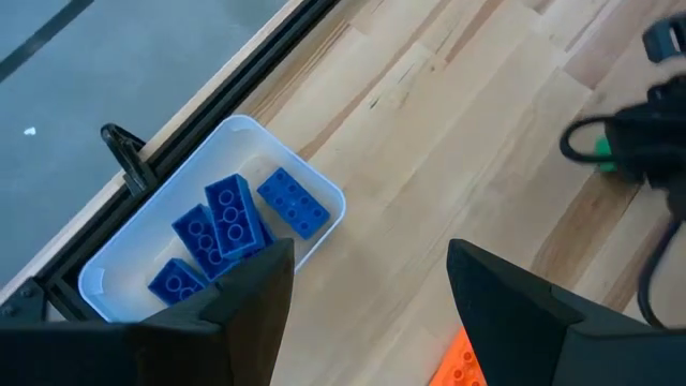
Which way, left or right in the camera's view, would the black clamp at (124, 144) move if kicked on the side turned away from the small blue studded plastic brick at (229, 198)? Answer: Right.
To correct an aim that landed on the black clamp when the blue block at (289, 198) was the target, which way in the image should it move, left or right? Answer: Right.
